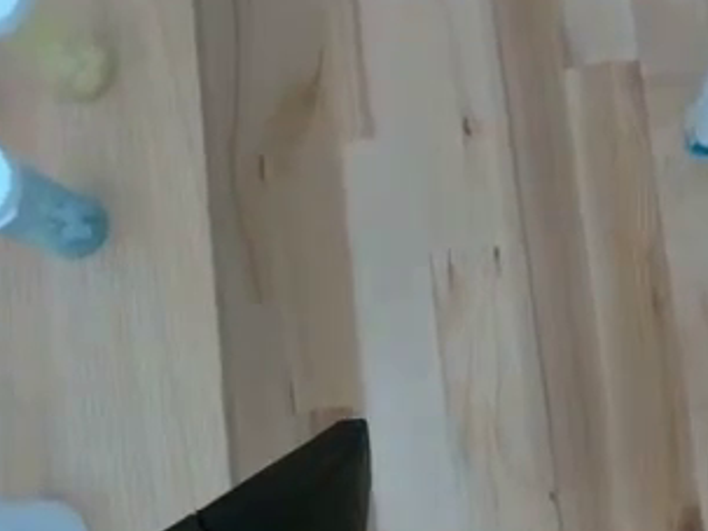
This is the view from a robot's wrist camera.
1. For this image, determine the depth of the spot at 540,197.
Looks like 16 in.
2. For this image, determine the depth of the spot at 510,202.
Looks like 17 in.
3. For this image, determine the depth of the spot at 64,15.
Looks like 12 in.
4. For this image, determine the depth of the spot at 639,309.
Looks like 16 in.
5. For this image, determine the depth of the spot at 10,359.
Looks like 12 in.
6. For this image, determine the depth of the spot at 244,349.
Looks like 17 in.
